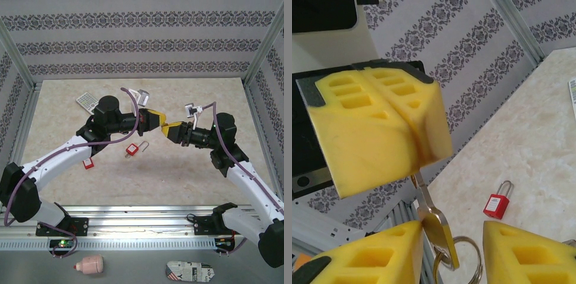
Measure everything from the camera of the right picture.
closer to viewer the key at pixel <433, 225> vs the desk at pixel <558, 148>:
The key.
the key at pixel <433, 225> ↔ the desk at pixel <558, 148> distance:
46.6 centimeters.
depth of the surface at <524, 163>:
51.5 centimeters.
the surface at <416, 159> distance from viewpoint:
7.3 centimeters.
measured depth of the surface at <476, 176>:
61.4 centimeters.
